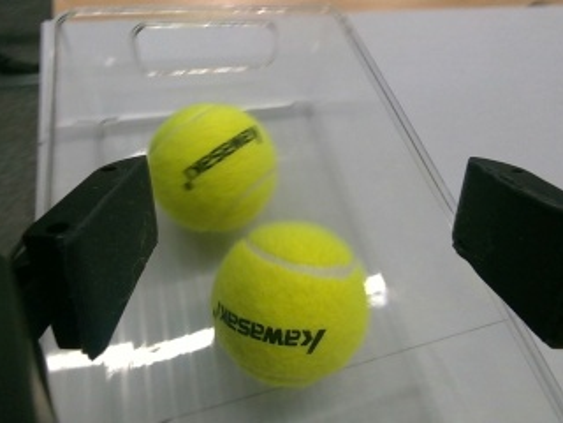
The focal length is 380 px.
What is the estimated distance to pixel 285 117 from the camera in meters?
0.28

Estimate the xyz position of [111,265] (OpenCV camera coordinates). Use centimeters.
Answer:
(-3.5, 1.1, 7.8)

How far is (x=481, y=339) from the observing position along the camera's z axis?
210 millimetres

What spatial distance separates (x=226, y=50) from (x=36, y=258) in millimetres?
273

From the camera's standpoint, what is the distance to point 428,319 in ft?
0.69

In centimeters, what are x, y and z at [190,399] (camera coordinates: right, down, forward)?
(-4.1, 8.5, 17.3)

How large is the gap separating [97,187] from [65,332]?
29 mm

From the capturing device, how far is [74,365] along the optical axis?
17.2cm

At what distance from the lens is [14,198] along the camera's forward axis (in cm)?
94.8

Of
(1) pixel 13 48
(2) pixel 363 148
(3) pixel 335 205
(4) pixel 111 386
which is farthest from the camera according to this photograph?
(1) pixel 13 48

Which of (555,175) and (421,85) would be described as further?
(421,85)

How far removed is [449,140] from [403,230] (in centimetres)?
9.7

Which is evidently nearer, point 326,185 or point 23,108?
point 326,185

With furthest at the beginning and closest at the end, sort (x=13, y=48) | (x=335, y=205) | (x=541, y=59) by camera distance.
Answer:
(x=13, y=48), (x=541, y=59), (x=335, y=205)

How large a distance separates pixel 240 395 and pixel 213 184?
3.87 inches

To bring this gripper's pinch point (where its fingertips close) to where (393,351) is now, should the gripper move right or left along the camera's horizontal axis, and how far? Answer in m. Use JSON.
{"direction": "right", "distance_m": 0.054}

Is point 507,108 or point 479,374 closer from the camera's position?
point 479,374

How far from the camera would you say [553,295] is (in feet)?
0.24

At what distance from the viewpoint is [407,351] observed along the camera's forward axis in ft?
0.66

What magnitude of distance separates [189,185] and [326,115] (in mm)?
148

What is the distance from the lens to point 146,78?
246 mm

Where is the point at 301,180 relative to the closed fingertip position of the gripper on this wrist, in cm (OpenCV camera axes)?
(0.8, -1.5, 13.9)

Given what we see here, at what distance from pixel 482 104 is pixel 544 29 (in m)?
0.17

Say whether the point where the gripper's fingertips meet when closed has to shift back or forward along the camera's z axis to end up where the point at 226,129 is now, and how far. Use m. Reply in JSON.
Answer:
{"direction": "forward", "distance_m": 0.063}

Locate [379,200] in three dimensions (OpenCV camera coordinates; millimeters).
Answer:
(63, -7, 248)

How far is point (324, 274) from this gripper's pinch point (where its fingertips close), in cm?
4.6

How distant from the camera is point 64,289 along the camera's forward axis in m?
0.07
